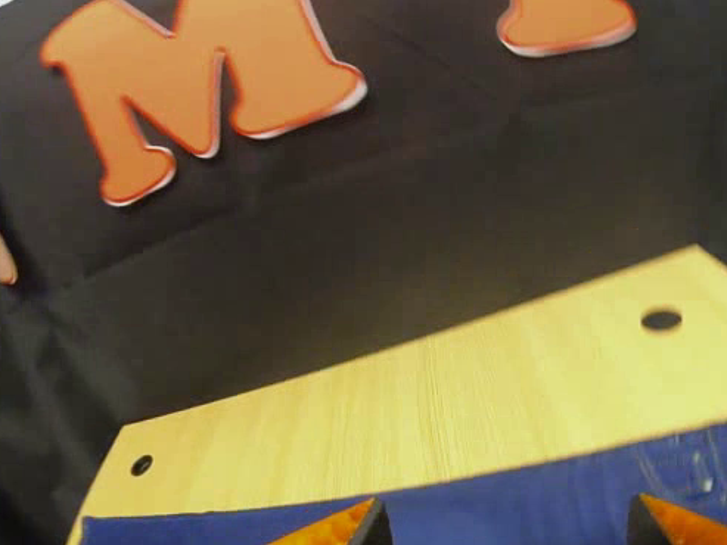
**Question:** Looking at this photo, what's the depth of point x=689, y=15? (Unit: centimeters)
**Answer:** Maybe 38.7 centimeters.

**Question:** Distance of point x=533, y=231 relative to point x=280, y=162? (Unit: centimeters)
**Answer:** Approximately 32.8 centimeters.

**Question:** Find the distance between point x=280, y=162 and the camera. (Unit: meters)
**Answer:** It's about 0.534 meters away.

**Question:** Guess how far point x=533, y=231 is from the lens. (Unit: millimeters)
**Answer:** About 575 millimeters.

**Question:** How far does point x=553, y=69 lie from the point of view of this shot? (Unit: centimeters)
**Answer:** Around 45.4 centimeters.

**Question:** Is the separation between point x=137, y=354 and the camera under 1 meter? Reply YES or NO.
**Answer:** YES

